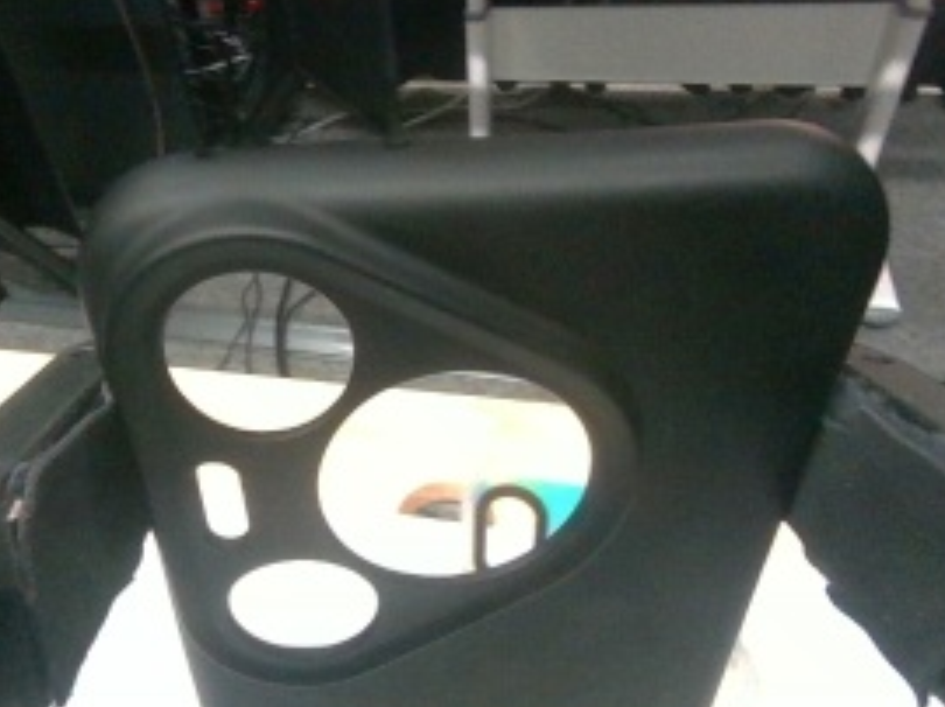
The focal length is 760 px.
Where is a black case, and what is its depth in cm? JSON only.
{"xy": [628, 267], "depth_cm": 7.2}
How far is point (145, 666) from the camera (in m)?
0.316
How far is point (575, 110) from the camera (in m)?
1.922
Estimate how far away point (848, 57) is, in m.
1.385
